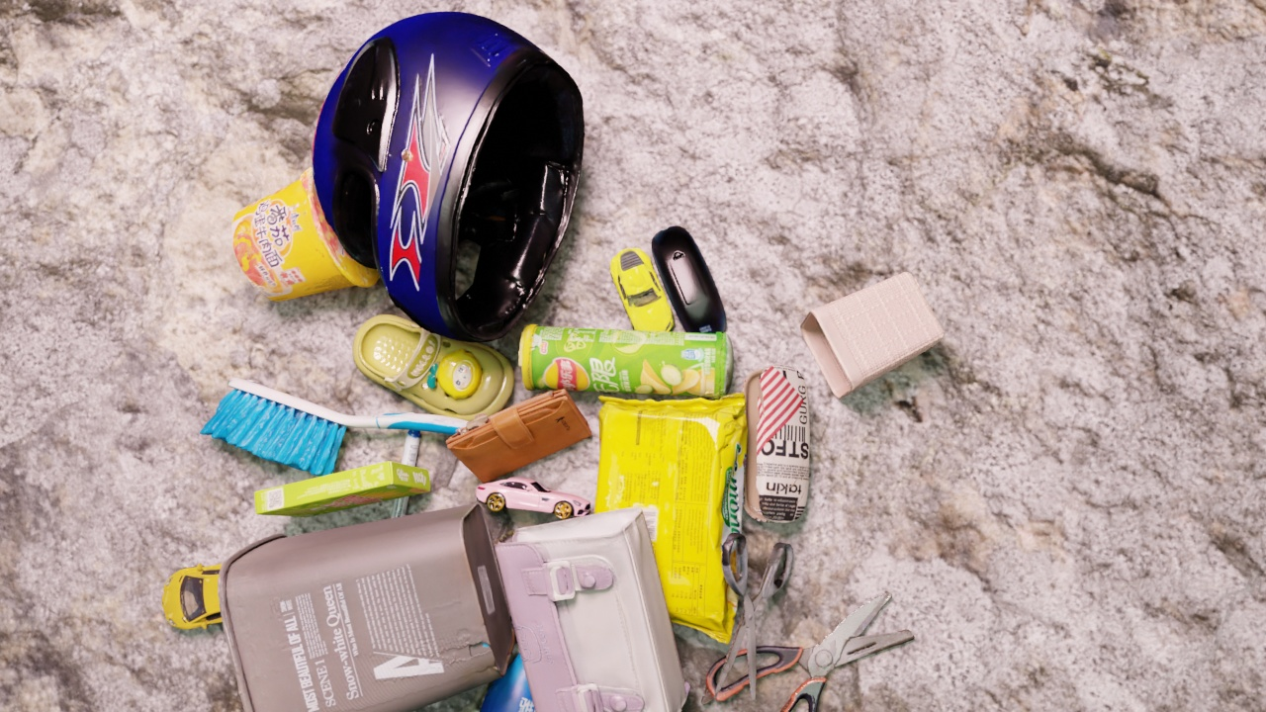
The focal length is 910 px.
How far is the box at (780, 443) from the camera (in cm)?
94.9
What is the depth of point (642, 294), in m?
0.97
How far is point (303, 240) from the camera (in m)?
0.93
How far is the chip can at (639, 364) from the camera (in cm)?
95.8
